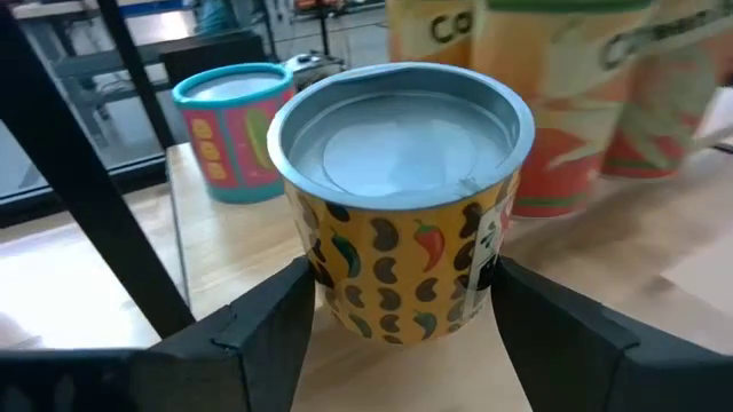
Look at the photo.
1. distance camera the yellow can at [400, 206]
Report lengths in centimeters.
Depth: 6.9 centimeters.
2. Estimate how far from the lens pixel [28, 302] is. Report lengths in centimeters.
Close to 21.6 centimeters.
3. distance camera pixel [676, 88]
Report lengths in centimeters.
About 16.1 centimeters from the camera.
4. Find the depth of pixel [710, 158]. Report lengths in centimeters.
Estimated at 29.5 centimeters.
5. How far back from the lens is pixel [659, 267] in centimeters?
The depth is 20.9 centimeters.
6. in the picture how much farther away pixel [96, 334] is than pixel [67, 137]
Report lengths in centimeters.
Estimated 12.0 centimeters.
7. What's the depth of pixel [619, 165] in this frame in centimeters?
Estimated at 18.9 centimeters.
